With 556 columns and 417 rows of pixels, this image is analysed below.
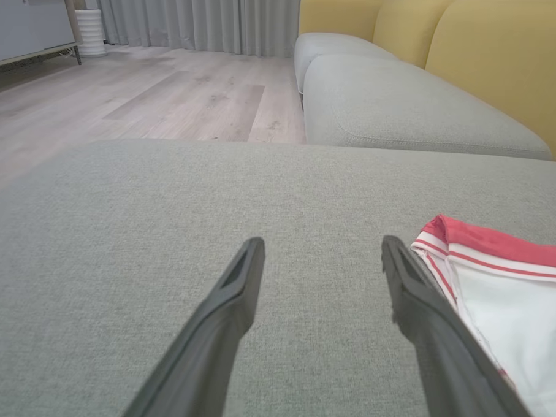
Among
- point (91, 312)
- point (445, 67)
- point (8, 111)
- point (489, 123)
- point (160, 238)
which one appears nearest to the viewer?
point (91, 312)

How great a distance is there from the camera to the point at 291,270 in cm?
23.6

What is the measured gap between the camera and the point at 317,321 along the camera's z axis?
0.201m

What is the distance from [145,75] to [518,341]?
2721 mm

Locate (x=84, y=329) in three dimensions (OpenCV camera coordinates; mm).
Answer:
(-124, 78, 204)

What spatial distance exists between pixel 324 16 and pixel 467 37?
168.5 centimetres

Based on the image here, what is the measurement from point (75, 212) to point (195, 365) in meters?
0.303

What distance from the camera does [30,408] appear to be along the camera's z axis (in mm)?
169

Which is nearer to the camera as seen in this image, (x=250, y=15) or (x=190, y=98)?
(x=190, y=98)

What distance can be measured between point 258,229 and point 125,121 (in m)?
1.533

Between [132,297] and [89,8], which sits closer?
[132,297]

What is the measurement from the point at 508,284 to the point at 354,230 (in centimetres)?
13.1

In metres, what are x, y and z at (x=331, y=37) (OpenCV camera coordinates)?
(0.385, -1.236, 2.156)

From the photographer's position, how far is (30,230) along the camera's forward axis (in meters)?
0.289

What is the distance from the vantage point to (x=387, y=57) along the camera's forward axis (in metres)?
1.514

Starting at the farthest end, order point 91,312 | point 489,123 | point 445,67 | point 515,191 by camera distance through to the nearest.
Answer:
point 445,67, point 489,123, point 515,191, point 91,312

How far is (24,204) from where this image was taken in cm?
32.8

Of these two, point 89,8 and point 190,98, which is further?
point 89,8

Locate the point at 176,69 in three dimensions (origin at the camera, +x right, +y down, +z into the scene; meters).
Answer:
(-0.823, -1.139, 2.620)

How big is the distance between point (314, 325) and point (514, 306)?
0.146 metres

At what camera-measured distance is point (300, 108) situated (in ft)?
6.223

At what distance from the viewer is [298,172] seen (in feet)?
1.204

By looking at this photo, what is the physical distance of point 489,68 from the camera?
950 millimetres
